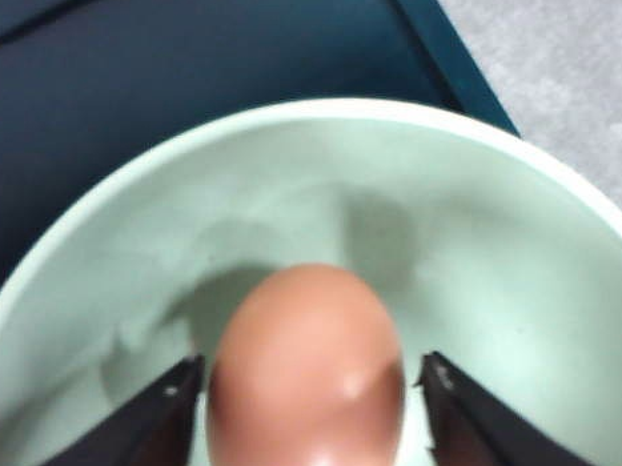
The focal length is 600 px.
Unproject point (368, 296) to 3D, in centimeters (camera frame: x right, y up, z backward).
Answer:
(1.2, -1.3, -12.5)

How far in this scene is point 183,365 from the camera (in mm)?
120

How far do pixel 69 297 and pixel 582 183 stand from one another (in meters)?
0.095

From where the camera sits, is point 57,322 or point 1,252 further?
point 1,252

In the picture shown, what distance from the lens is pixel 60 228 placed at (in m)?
0.102

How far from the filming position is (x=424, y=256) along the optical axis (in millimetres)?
146

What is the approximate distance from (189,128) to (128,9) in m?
0.035

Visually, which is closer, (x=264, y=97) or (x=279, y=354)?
(x=279, y=354)

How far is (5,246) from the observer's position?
15.4cm

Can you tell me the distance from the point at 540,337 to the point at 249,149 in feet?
0.248

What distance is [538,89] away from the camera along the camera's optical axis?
173 mm

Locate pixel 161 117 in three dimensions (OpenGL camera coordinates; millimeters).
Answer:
(-39, 30, -160)

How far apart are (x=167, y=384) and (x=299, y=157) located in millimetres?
50

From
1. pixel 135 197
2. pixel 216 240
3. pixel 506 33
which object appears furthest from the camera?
pixel 506 33

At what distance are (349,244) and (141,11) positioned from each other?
83mm

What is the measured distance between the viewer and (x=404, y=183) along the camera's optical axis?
0.418 feet

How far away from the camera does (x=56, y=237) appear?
0.102 metres

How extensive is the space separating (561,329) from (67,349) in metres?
0.101

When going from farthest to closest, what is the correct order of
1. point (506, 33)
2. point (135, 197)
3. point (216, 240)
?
1. point (506, 33)
2. point (216, 240)
3. point (135, 197)

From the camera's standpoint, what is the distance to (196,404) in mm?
117

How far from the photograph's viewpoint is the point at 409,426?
0.526 ft

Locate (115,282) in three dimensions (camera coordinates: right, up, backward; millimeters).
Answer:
(-40, -10, -124)

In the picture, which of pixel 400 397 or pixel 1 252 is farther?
pixel 1 252
